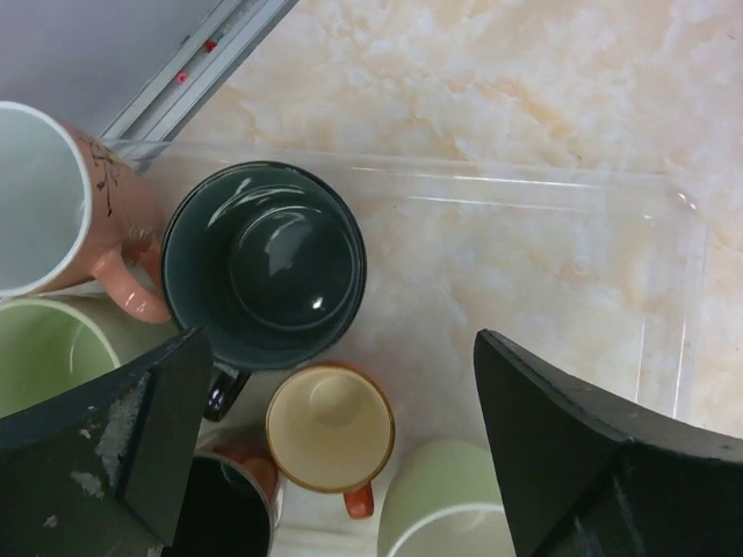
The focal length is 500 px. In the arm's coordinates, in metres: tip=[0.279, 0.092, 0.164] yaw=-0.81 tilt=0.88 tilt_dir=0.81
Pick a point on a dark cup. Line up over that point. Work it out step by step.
Dark cup: at (264, 246)
Where the gripper would land: (346, 326)
Offset right in the image: about -0.052 m
Offset up in the image: about 0.040 m
Image right, in the arm's axes = (cos(yaw), sin(yaw)) = (cos(-0.81), sin(-0.81)) = (0.689, -0.724)
Image up, in the arm's axes = (-sin(yaw), cos(yaw)) = (0.724, 0.689)
Move = offset right * image right + offset up * image up = -0.052 * (0.689, -0.724) + 0.040 * (0.724, 0.689) = (-0.007, 0.065) m
New position = tip + move = (0.279, 0.092) + (-0.007, 0.065) = (0.272, 0.157) m
Distance to move = sqrt((-0.007)^2 + 0.065^2) = 0.065 m
Lined up to begin with (within 0.02 m)? 0.065 >= 0.02, so no
